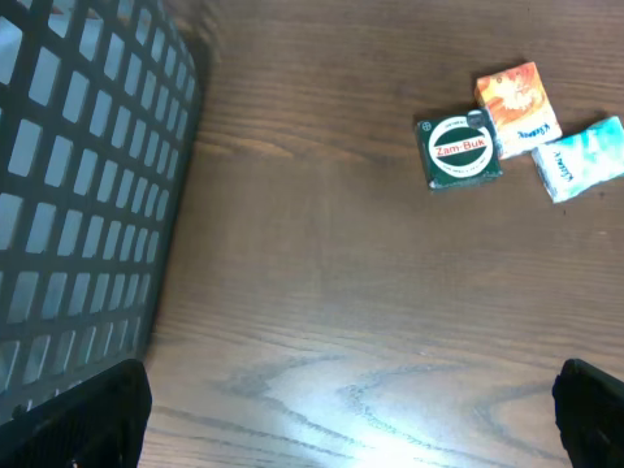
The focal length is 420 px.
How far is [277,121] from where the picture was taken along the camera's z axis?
416 millimetres

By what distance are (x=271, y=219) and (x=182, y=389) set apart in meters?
0.177

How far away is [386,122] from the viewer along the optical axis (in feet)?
1.311

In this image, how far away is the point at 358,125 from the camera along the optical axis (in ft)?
1.323

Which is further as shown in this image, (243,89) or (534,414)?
(243,89)

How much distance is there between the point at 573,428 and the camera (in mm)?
80

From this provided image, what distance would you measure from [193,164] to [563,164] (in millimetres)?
339

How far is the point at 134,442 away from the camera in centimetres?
9.6

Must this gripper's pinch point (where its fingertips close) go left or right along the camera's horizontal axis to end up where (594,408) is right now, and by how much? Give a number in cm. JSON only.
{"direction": "right", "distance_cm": 4.4}

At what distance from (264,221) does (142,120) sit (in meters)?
0.142

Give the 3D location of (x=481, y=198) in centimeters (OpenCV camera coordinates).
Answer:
(15.7, -3.3, 37.7)

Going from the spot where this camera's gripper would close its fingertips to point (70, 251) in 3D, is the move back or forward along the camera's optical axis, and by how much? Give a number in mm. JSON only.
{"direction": "forward", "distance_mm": 158}

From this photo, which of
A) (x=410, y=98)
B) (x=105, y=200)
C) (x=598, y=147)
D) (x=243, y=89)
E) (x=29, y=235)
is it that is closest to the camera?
(x=29, y=235)

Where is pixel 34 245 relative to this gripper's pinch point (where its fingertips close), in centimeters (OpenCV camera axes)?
(-14.5, -2.8, 12.7)

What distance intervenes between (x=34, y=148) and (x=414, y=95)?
0.311 m

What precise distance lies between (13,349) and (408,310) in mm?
282

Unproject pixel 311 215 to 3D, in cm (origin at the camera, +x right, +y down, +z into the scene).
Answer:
(0.0, -1.8, 40.0)

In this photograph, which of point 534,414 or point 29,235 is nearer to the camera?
point 29,235

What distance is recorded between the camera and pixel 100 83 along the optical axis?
0.252 metres

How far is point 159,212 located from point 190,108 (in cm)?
9.8

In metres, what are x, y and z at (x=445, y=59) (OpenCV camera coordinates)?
(0.130, -0.170, 0.399)

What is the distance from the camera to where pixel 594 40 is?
37.9 cm

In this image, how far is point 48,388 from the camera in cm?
25.4

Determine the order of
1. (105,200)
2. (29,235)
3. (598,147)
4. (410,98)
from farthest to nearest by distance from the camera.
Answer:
1. (410,98)
2. (598,147)
3. (105,200)
4. (29,235)

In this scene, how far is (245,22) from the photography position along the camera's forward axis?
0.435 meters

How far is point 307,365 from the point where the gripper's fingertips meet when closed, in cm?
30.1

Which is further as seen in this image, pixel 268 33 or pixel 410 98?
pixel 268 33
